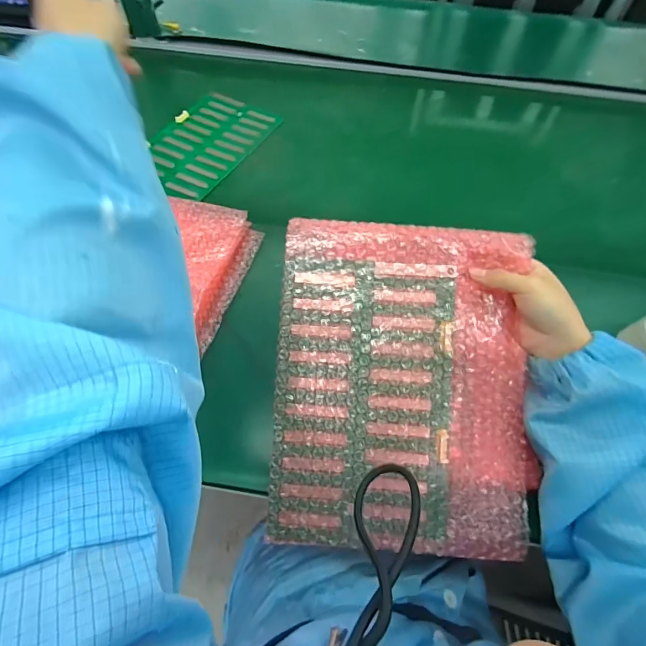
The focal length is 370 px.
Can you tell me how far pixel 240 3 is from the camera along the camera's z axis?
3.158 feet

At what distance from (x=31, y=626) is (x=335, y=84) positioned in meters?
0.954

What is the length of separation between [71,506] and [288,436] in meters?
0.211

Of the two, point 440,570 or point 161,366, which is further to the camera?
point 440,570

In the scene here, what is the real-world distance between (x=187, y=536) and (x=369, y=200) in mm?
610

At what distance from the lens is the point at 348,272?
36.2 centimetres

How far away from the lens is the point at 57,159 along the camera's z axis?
0.734 ft

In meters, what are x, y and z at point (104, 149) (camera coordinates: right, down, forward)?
(-0.134, -0.107, 0.225)

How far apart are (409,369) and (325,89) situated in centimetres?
72.1

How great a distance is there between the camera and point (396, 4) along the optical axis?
3.376 feet

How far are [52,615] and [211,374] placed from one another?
309mm

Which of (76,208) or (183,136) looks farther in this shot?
(183,136)

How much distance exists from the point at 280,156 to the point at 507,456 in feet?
1.915

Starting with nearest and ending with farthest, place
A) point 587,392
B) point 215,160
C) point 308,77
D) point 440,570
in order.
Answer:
point 587,392 → point 440,570 → point 215,160 → point 308,77

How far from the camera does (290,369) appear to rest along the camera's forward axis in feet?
1.169

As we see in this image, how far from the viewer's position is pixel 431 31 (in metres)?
1.054

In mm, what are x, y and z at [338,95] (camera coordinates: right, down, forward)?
(33, -491, 787)

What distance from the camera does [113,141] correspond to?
226 millimetres

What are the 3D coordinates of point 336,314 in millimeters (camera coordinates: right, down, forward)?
(13, -8, 355)

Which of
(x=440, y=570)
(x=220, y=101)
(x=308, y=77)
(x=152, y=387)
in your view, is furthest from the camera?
(x=308, y=77)

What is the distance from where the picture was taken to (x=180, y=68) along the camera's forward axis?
79.3cm

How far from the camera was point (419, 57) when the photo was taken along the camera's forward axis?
1092 mm

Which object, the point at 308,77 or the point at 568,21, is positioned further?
the point at 568,21
